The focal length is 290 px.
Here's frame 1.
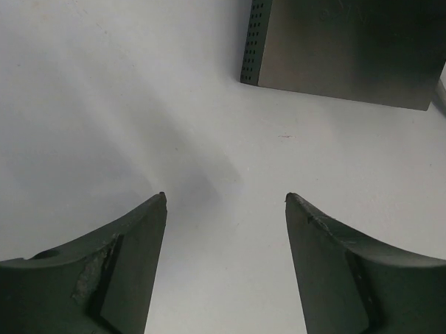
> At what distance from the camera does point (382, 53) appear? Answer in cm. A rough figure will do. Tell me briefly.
Point (382, 53) sits about 20 centimetres away.
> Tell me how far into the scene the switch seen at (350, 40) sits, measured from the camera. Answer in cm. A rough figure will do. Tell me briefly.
Estimated at 18 centimetres.
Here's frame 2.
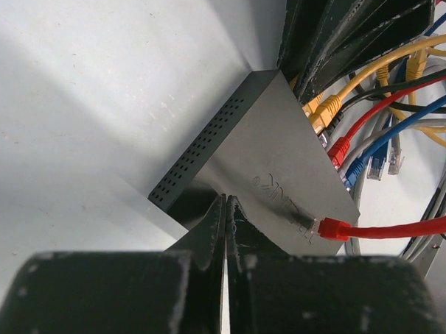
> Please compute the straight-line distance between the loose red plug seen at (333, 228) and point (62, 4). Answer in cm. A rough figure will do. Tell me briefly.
About 18 centimetres, straight-line.
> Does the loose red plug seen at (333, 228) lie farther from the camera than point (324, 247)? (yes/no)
no
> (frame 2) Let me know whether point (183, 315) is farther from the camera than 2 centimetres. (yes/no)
yes
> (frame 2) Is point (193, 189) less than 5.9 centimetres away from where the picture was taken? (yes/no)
no
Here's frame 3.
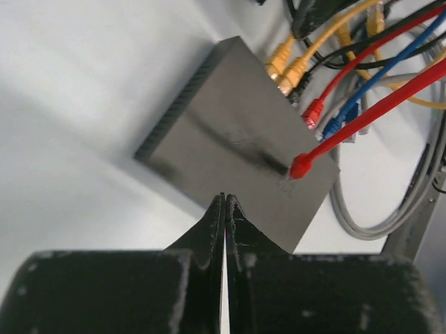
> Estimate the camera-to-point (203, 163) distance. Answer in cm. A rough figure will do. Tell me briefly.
Maybe 17 centimetres.
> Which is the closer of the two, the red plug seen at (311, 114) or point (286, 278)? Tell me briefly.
The closer one is point (286, 278).
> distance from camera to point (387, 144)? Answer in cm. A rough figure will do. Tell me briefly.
The depth is 37 centimetres.
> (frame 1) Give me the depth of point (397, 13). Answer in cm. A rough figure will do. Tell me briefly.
It's roughly 19 centimetres from the lens.
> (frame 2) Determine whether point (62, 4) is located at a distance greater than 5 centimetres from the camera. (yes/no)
yes
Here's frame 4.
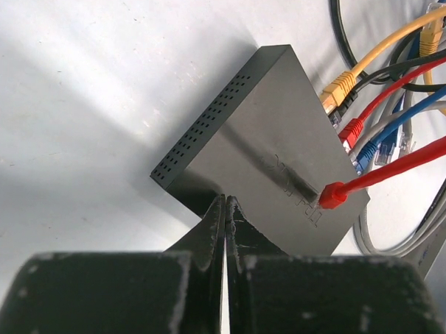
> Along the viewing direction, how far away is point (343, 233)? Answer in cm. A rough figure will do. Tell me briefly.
Looks like 22 centimetres.
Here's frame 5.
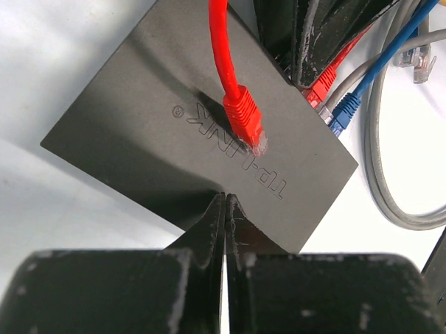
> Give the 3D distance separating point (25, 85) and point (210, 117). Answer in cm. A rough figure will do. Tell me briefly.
Estimated: 8 centimetres.
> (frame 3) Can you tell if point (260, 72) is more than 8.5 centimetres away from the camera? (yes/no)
yes
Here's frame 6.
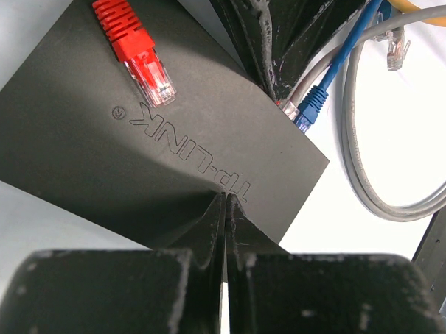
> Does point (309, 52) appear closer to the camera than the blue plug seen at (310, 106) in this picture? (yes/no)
yes
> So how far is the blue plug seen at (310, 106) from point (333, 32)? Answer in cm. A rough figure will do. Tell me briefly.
It comes to 5 centimetres.
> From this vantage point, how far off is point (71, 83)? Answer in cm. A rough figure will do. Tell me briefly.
11 centimetres from the camera.
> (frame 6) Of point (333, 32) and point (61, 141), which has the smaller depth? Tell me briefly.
Going with point (61, 141).
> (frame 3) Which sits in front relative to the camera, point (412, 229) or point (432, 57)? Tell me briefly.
The nearer one is point (432, 57).
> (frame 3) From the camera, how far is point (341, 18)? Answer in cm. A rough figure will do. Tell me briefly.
It's roughly 23 centimetres from the lens.
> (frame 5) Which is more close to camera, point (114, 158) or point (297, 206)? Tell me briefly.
point (114, 158)
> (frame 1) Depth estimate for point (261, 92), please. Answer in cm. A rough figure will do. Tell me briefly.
Close to 19 centimetres.
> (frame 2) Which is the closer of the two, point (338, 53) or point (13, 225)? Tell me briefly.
That would be point (13, 225).
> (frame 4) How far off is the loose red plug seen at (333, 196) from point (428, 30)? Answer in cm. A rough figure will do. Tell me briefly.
I'd say 18 centimetres.
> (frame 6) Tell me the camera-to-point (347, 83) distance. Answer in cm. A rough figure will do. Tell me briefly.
Maybe 20 centimetres.
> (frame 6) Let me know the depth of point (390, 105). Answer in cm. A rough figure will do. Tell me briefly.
The depth is 24 centimetres.
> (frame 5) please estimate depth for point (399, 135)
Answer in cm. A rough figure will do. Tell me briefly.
That's 25 centimetres.
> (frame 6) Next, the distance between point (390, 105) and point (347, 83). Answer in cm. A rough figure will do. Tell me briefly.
The distance is about 7 centimetres.
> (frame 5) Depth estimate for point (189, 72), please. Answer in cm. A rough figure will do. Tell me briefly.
Estimated at 13 centimetres.
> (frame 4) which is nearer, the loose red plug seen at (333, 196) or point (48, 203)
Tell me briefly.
Point (48, 203) is nearer.
